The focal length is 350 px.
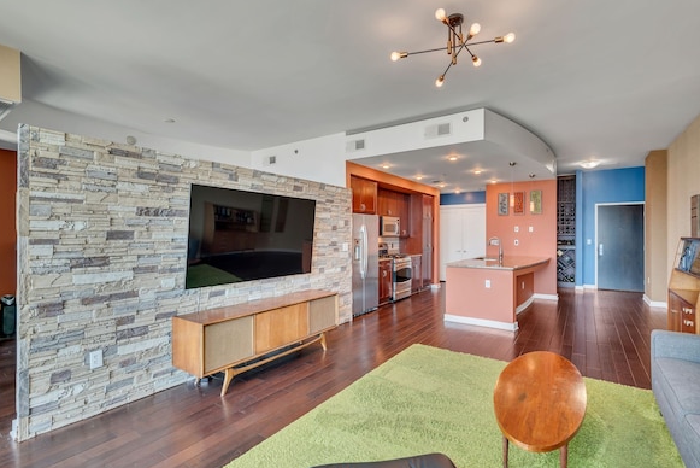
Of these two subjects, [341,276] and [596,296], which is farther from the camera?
[596,296]

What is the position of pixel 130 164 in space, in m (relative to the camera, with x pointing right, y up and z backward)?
(-1.77, 0.56, -2.87)

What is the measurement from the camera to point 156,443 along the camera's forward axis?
2311mm

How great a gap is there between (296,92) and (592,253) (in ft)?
25.9

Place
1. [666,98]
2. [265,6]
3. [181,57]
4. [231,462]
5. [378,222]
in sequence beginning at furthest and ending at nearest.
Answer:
[378,222] > [666,98] > [181,57] > [265,6] > [231,462]

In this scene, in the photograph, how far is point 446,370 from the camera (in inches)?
134

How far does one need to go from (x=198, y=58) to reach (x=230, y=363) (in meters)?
2.74

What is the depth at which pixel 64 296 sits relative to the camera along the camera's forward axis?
2534 millimetres

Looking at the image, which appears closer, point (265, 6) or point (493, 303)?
point (265, 6)

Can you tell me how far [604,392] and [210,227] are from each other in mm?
3700

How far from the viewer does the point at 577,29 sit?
104 inches

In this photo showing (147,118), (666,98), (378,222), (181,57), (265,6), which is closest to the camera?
(265,6)

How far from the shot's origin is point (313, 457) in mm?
2101

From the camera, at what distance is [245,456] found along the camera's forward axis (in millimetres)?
2124

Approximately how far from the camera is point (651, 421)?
8.05 ft

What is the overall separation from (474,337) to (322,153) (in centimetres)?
365

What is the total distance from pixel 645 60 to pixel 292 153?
4.93m

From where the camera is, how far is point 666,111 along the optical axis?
14.3ft

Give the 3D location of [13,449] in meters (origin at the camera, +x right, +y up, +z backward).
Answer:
(-2.13, -1.37, -2.25)

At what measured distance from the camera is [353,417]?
2.56m

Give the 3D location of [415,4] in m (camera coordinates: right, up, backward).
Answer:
(0.45, 1.58, -2.42)

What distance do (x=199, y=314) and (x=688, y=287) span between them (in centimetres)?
524

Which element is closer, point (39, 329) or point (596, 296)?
point (39, 329)
